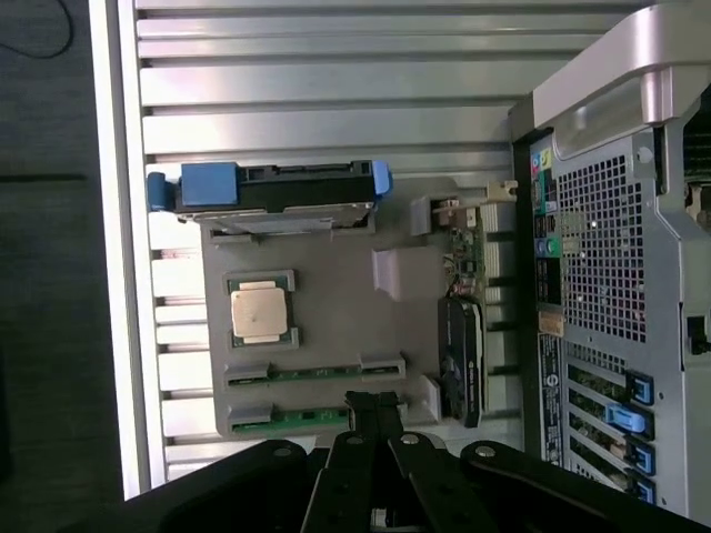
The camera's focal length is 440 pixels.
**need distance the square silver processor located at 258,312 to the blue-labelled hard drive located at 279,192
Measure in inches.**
6in

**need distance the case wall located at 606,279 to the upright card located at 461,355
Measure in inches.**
4in

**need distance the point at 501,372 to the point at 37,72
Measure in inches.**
56in

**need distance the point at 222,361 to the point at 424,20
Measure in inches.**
13in

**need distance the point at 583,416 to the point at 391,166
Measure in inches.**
10in

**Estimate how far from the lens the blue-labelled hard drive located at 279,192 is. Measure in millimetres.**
218mm

